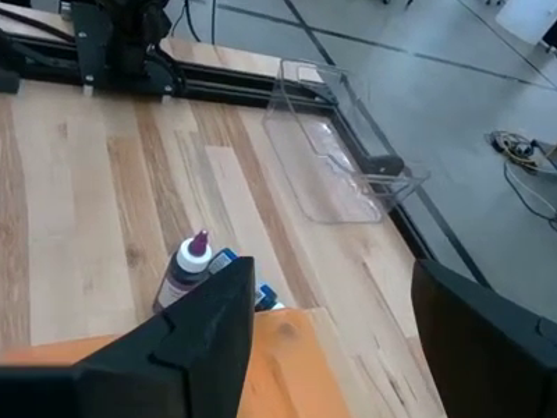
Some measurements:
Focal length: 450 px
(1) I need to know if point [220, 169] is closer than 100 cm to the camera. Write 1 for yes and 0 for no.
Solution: 1
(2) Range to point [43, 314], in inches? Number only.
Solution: 15.8
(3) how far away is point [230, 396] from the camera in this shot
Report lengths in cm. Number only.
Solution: 8.5
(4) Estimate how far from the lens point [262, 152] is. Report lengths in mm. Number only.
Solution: 687
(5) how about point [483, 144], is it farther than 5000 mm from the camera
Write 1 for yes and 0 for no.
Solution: 0
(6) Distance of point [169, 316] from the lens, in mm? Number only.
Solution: 75
